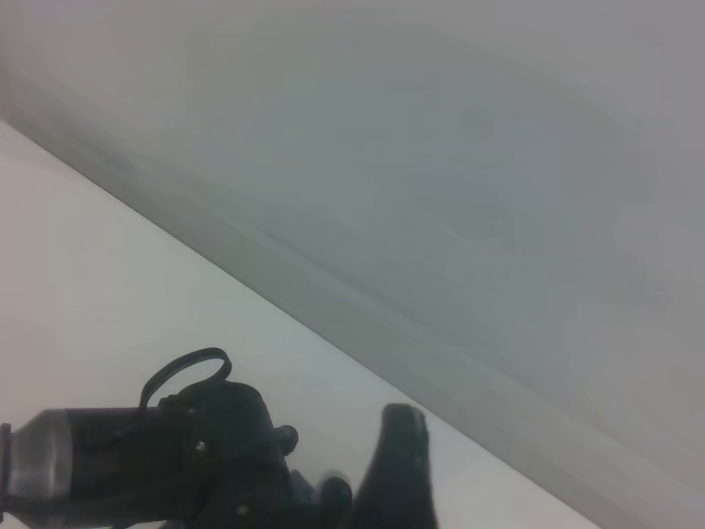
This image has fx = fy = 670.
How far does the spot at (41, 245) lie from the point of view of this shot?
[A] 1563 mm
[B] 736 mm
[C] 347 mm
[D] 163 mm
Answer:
B
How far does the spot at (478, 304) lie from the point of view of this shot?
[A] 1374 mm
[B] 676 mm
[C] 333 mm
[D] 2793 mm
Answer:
B
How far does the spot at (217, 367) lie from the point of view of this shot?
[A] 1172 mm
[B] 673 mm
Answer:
B
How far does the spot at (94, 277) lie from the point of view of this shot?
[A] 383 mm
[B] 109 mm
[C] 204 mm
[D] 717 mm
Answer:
D
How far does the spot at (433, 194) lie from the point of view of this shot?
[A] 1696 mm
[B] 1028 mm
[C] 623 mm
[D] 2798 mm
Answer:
C
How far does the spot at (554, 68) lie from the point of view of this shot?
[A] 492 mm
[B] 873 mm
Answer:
A
